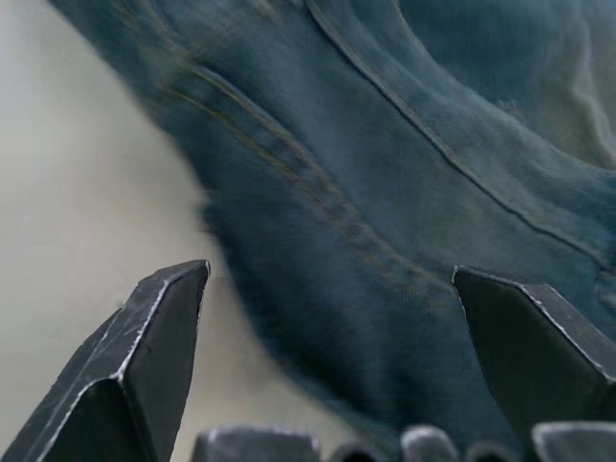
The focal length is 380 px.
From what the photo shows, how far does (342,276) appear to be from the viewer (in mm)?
111

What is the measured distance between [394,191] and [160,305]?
0.09 m

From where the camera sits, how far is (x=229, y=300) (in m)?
0.11

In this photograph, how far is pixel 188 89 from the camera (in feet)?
0.37

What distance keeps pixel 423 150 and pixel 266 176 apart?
6.1 centimetres

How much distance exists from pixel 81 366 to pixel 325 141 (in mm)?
88

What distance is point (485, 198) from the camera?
14.7cm

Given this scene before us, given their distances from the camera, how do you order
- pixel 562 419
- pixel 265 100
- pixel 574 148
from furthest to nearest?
pixel 574 148, pixel 265 100, pixel 562 419

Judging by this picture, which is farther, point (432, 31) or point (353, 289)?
point (432, 31)

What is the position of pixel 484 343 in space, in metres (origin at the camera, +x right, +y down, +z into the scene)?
(0.043, 0.028, 0.091)

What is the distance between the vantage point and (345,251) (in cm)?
11.4

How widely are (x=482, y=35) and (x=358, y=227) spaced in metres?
0.12

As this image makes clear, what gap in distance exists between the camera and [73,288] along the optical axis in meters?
0.10

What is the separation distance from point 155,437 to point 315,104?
0.10 metres

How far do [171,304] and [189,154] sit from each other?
0.215 feet

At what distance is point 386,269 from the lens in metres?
0.12

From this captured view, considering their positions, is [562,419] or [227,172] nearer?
[562,419]

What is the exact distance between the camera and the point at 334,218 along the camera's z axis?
11.4 centimetres

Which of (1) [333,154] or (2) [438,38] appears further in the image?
(2) [438,38]

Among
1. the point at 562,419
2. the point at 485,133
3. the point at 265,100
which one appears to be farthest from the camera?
the point at 485,133

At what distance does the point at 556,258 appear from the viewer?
15.3 centimetres

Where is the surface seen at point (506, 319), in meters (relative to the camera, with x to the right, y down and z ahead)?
(0.042, 0.019, 0.080)

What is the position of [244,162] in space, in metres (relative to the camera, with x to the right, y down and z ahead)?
(-0.019, -0.020, 0.113)
